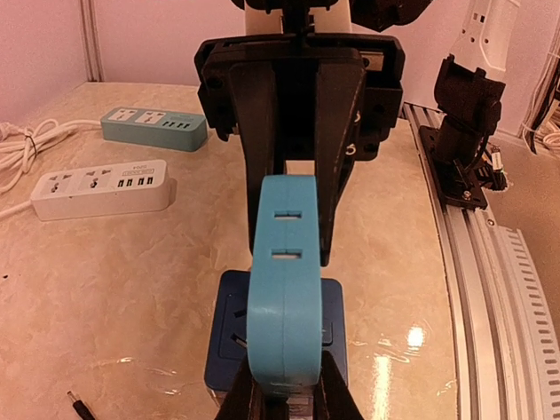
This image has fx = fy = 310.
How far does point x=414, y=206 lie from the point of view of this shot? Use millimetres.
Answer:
340 mm
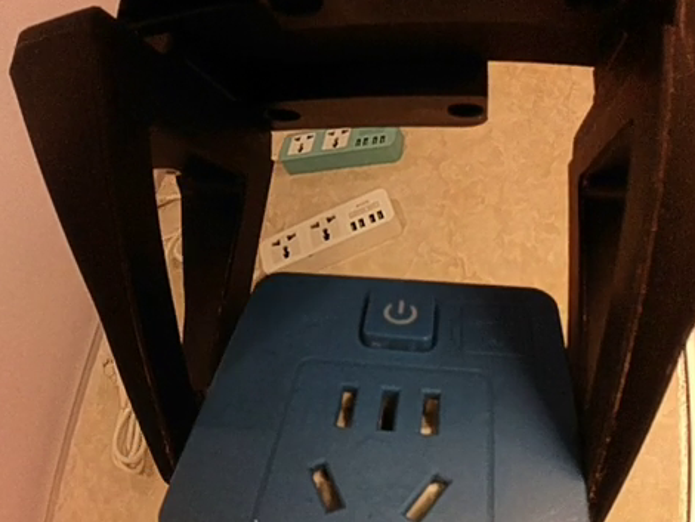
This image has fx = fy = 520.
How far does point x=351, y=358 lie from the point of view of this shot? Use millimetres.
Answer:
81 mm
